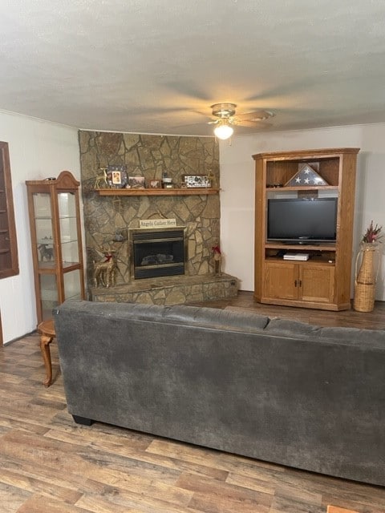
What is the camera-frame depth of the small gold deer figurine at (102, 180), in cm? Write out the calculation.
Edge pixels: (101, 168), (101, 188)
Physical size parallel to the image plane ≈ 28.8 cm
Apparent size = 188 − 168 = 20 px
Focal length ≈ 380 px
Depth = focal length × physical size ÷ apparent size = 380 × 28.8 ÷ 20 = 547.2 cm
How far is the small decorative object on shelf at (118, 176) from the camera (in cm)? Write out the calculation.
Edge pixels: (117, 165), (117, 188)
Physical size parallel to the image plane ≈ 31.7 cm
Apparent size = 188 − 165 = 23 px
Depth = focal length × physical size ÷ apparent size = 380 × 31.7 ÷ 23 = 523.7 cm
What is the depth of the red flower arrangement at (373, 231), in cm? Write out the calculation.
Edge pixels: (376, 223), (365, 244)
Physical size parallel to the image plane ≈ 30.1 cm
Apparent size = √((376 − 365)² + (244 − 223)²) = 24 px
Depth = focal length × physical size ÷ apparent size = 380 × 30.1 ÷ 24 = 476.6 cm
